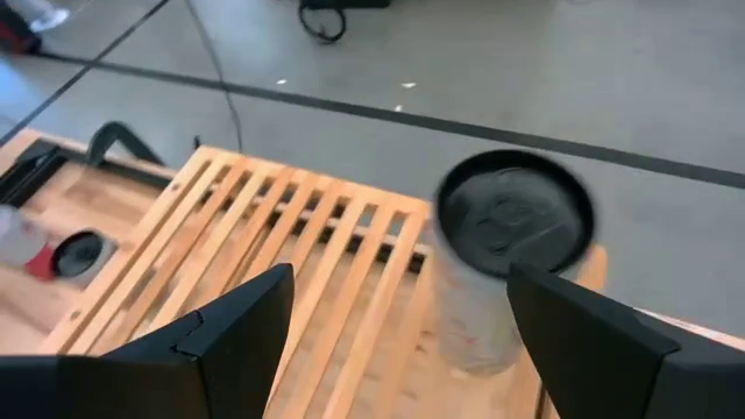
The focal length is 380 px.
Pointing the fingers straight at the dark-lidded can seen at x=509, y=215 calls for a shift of 1.5 in right and 0.3 in up.
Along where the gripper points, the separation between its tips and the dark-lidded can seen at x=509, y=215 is 1.1 in.
